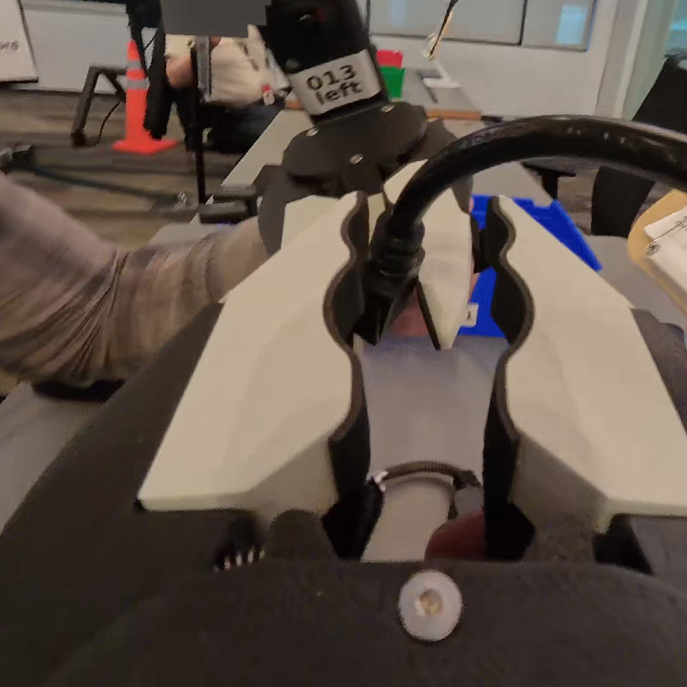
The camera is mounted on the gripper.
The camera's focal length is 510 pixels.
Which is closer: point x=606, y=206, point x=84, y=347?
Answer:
point x=84, y=347
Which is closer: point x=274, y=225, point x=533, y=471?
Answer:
point x=533, y=471
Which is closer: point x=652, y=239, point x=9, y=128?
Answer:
point x=652, y=239
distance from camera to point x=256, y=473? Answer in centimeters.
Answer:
7.2
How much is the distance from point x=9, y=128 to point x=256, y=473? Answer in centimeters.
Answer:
483.2
